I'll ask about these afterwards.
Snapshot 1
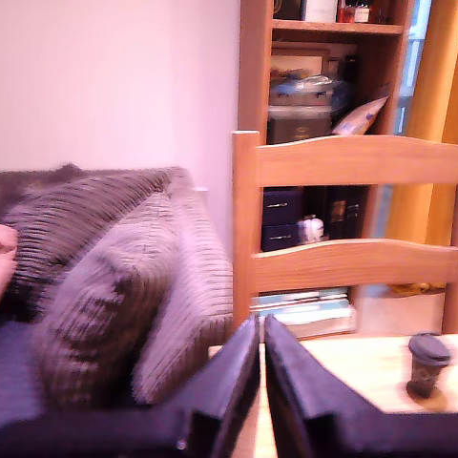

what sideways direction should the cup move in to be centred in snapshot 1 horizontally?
left
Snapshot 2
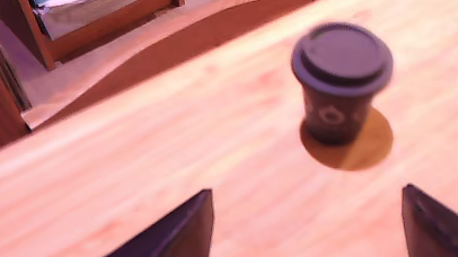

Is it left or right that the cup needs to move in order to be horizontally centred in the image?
left
